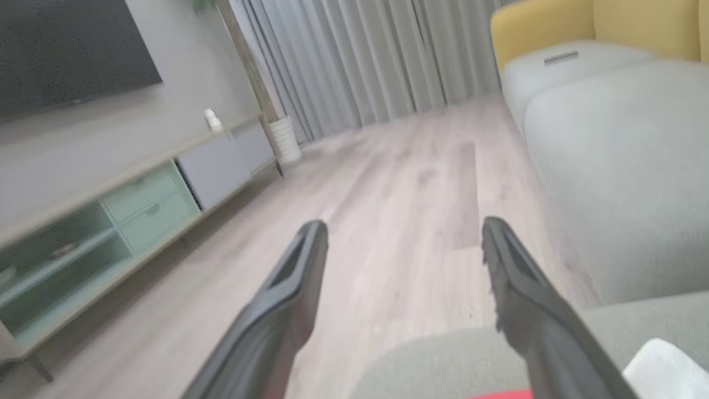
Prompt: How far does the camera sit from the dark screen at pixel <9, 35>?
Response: Roughly 6.0 feet.

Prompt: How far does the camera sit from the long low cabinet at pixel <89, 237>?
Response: Roughly 5.9 feet.

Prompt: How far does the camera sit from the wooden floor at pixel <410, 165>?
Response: Roughly 7.7 feet.

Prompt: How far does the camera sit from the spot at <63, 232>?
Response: Roughly 6.0 feet.

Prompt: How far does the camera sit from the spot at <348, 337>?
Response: Roughly 3.6 feet.

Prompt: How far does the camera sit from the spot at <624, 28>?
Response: Roughly 6.0 feet.

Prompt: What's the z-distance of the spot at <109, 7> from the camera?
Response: 7.7 feet.

